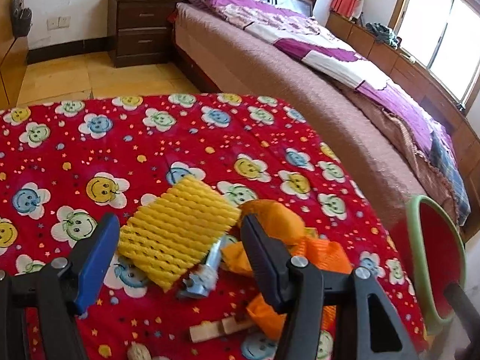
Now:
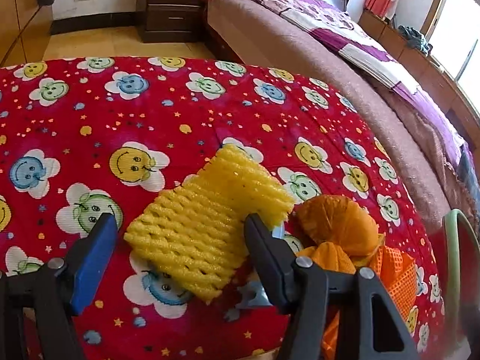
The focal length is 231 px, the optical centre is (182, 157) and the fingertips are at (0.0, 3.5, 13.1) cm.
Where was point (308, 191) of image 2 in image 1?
[245, 198]
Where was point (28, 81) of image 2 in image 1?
[16, 126]
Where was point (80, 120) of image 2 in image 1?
[62, 157]
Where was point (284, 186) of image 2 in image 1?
[223, 196]
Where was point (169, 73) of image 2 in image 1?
[129, 111]
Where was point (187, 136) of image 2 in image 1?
[143, 164]
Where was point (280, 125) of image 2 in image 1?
[222, 146]
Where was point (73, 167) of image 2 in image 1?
[60, 194]
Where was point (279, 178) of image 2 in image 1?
[218, 190]
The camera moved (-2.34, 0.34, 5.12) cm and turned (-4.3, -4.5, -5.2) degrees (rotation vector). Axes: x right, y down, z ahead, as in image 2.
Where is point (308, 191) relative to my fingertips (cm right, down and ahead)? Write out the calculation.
Same point in image 1: (245, 198)
Lens distortion: too large to triangulate
Depth by eye ≈ 15.5 cm
Right of the camera ≈ 9.5 cm
Down from the camera ≈ 2.6 cm
From the fingertips = (right, down, depth) − fingertips = (9.5, 2.6, 15.5) − (0.0, 3.5, 13.1) = (9.5, -0.9, 2.4) cm
Between the fingers? no
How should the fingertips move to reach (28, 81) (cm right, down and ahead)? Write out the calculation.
Same point in image 1: (16, 126)
Lens distortion: too large to triangulate
Depth by eye ≈ 18.3 cm
Right of the camera ≈ -15.4 cm
Down from the camera ≈ -7.5 cm
From the fingertips = (right, down, depth) − fingertips = (-15.4, -7.5, 18.3) − (0.0, 3.5, 13.1) = (-15.4, -11.0, 5.2) cm
Between the fingers? no
